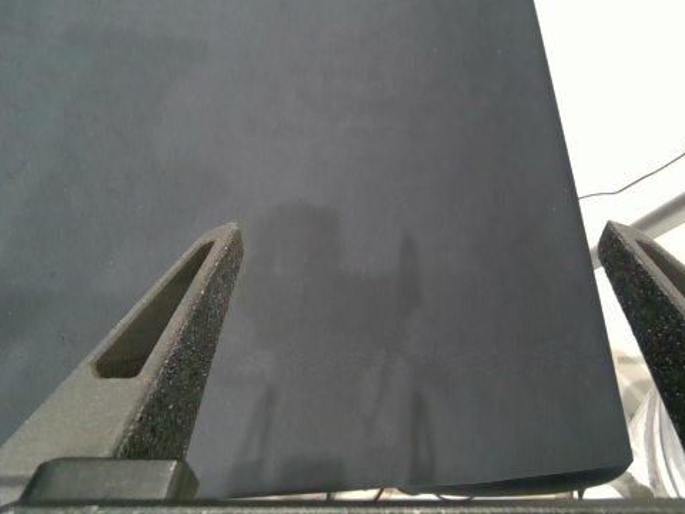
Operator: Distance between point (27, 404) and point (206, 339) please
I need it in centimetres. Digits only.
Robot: 26.1
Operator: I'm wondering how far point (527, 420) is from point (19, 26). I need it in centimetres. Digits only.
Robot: 49.5
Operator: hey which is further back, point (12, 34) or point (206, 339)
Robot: point (12, 34)
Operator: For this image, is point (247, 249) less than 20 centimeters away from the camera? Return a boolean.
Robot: false
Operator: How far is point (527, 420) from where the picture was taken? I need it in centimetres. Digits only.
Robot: 32.5
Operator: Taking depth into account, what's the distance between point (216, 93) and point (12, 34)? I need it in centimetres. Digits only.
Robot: 16.0
